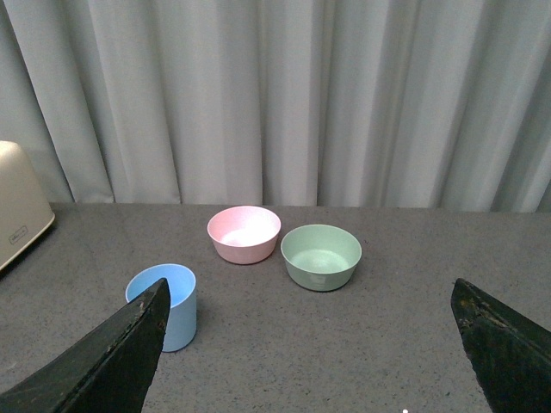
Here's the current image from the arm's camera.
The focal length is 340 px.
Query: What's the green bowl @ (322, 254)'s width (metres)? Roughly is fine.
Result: Approximately 0.11 metres
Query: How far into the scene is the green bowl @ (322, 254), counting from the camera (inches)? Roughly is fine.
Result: Approximately 22 inches
